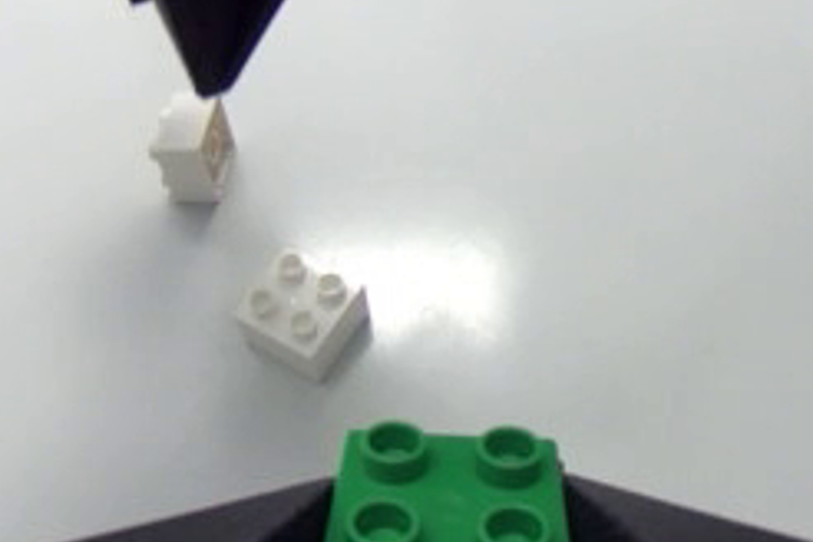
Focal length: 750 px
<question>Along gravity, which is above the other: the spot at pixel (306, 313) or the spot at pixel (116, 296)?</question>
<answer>The spot at pixel (306, 313)</answer>
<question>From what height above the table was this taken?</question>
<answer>Around 222 mm</answer>
